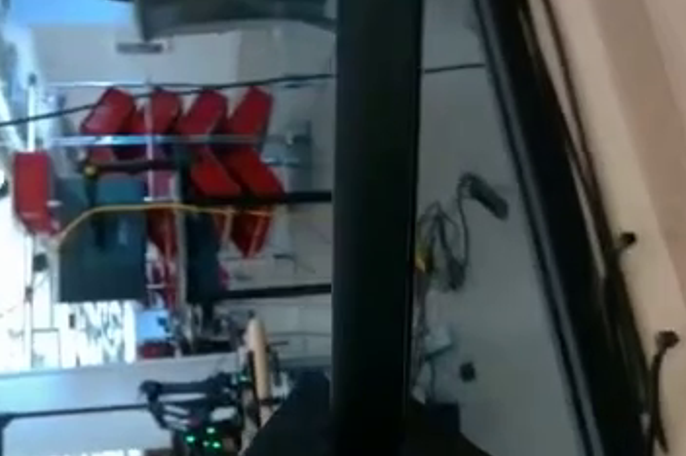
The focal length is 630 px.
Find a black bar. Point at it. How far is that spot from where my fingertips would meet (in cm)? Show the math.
Where the fingertips would meet: pixel (363, 401), depth ≈ 11.0 cm
Black bar: pixel (601, 390), depth ≈ 30.8 cm
Ahead = object depth − fingertip depth = 30.8 − 11.0 = 19.8 cm
Right of the fingertips ≈ 13.5 cm
Down from the fingertips ≈ 3.0 cm
Distance = √(ahead² + right² + down²) = √(19.8² + 13.5² + 3.0²) = 24.2 cm
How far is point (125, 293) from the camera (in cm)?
236.5
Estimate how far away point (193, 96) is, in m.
3.397
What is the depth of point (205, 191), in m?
2.938
